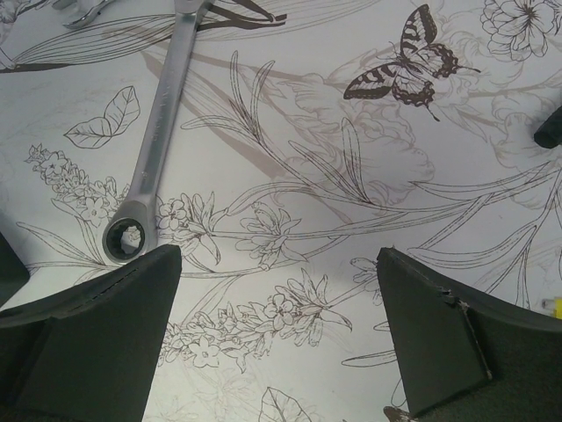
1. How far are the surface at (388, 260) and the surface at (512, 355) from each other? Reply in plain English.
About 7.2 centimetres, straight-line.
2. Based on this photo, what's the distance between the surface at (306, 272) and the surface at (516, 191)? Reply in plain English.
Approximately 14.3 centimetres.
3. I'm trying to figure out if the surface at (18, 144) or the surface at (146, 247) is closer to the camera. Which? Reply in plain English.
The surface at (146, 247) is nearer the lens.
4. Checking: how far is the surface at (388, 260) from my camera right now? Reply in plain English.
Approximately 13.7 centimetres.
